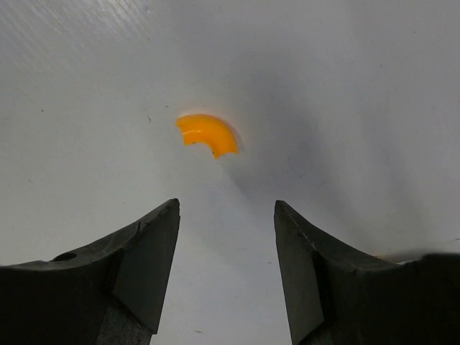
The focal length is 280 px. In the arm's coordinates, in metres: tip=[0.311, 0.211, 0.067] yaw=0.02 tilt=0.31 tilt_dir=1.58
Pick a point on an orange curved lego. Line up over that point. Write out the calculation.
Orange curved lego: at (208, 129)
Spot straight below the gripper: (228, 155)
Gap right in the image ≈ -0.012 m
Gap up in the image ≈ 0.021 m
Image right, in the arm's axes = (cos(yaw), sin(yaw)) = (cos(0.02), sin(0.02)) = (1.000, 0.020)
Image up, in the arm's axes = (-sin(yaw), cos(yaw)) = (-0.020, 1.000)
Move = gap right · image right + gap up · image up = -0.012 · (1.000, 0.020) + 0.021 · (-0.020, 1.000) = (-0.012, 0.021) m
New position = tip + move = (0.311, 0.211) + (-0.012, 0.021) = (0.299, 0.232) m
Distance to move = √((-0.012)² + 0.021²) = 0.024 m
Lined up to begin with (within 0.02 m)? 0.024 ≥ 0.02, so no
